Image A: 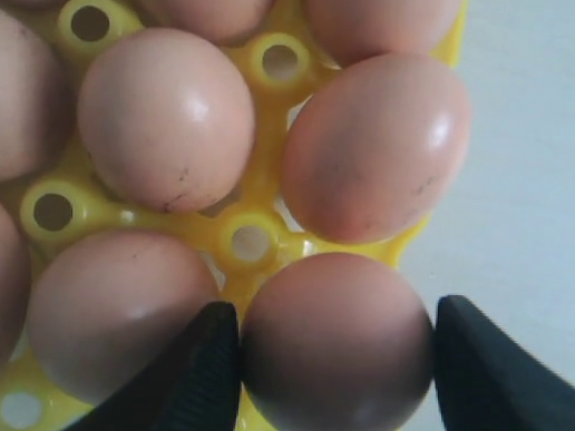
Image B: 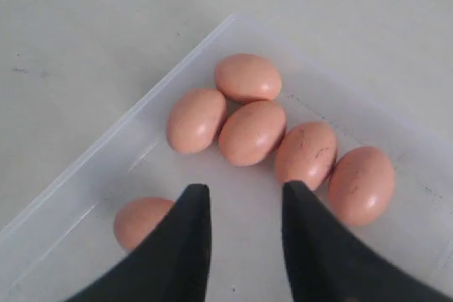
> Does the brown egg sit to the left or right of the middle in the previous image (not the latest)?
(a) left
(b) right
b
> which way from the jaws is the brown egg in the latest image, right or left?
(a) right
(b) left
a
